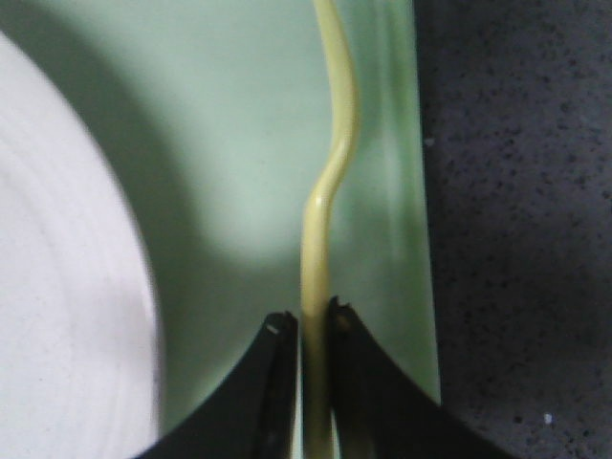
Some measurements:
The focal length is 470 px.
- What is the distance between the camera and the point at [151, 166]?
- It's about 14.6 cm away.
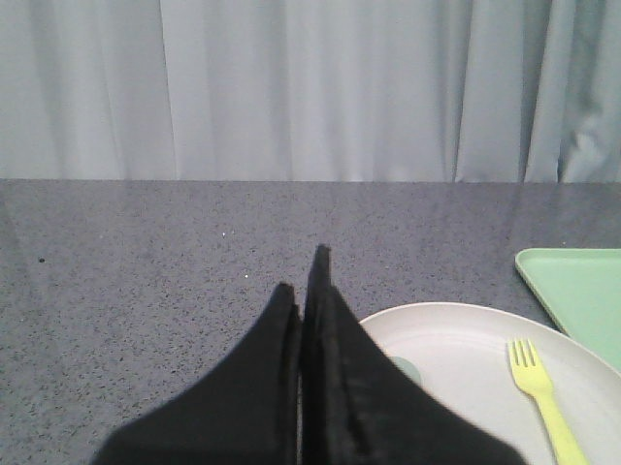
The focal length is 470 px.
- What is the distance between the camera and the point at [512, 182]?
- It's about 76.3 cm away.
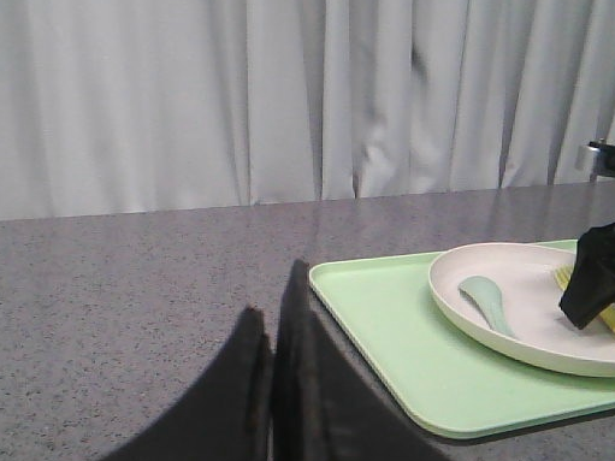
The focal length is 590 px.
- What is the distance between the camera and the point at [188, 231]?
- It's about 73.1 cm away.
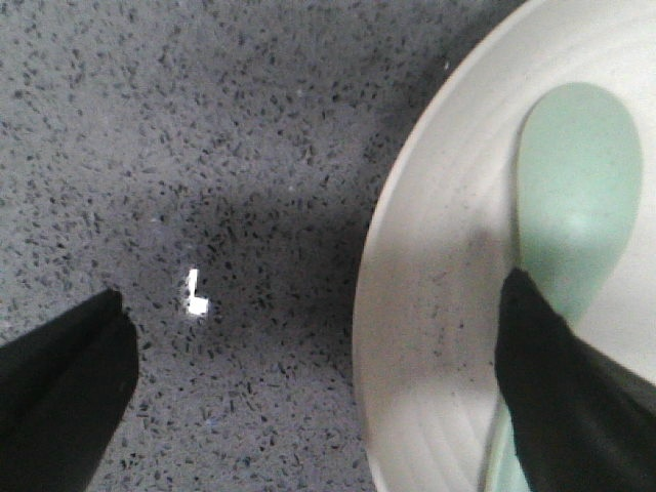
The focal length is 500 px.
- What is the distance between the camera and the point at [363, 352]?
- It's about 13.6 cm away.
